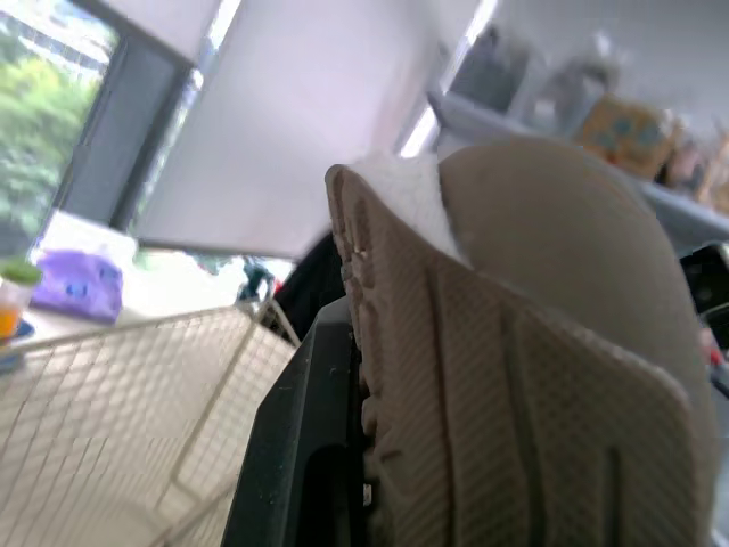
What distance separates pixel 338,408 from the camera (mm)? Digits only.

67

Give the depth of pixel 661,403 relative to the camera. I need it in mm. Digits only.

53

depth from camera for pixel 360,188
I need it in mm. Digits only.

69

